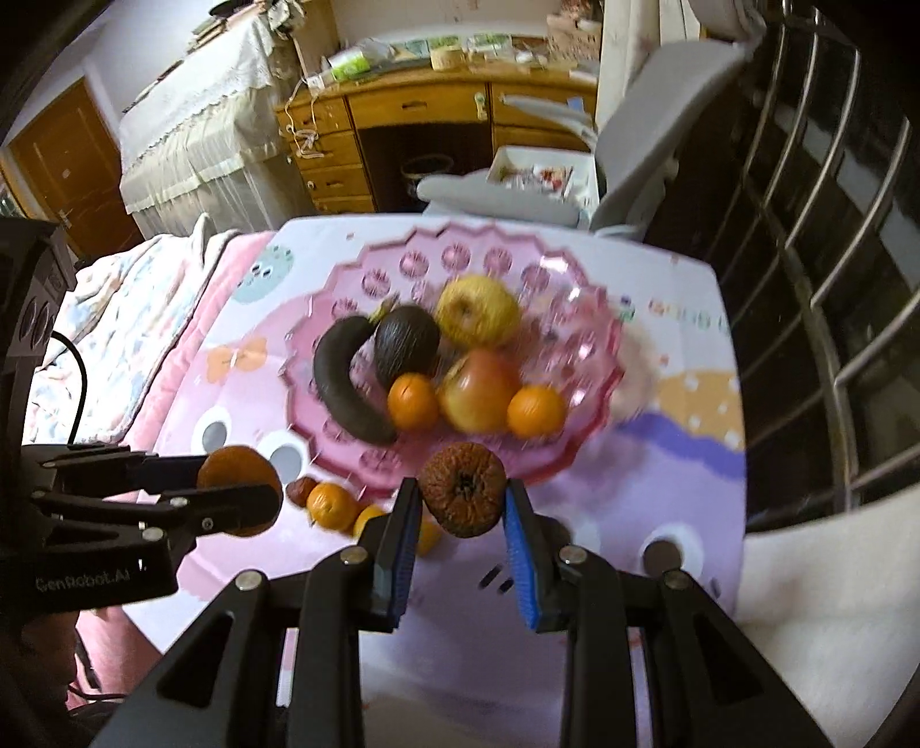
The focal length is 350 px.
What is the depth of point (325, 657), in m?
0.047
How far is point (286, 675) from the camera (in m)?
0.169
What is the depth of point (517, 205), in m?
0.427
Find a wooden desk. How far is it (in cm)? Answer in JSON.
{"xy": [437, 115], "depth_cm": 85.9}
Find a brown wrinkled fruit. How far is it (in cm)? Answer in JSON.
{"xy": [463, 489], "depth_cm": 11.1}
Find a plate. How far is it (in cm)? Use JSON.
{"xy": [368, 277], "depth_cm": 33.1}
